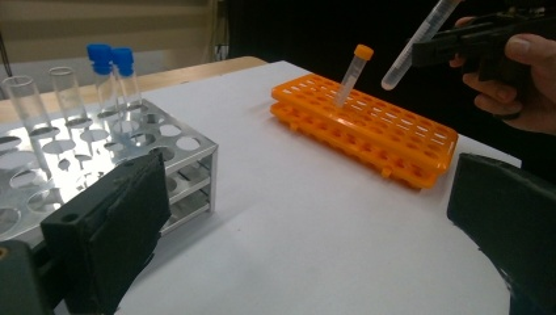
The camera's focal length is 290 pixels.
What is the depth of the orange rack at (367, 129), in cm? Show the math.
Actual size ≈ 23.8 cm
Edge pixels: (272, 93), (449, 166)
Size in pixels = √((449 - 272)² + (166 - 93)²) = 191 px
Depth = focal length × actual size / size in pixels = 290 × 23.8 / 191 = 36.1 cm
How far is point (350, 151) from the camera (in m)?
0.368
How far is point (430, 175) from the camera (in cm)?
32.4
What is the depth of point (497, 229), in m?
0.076
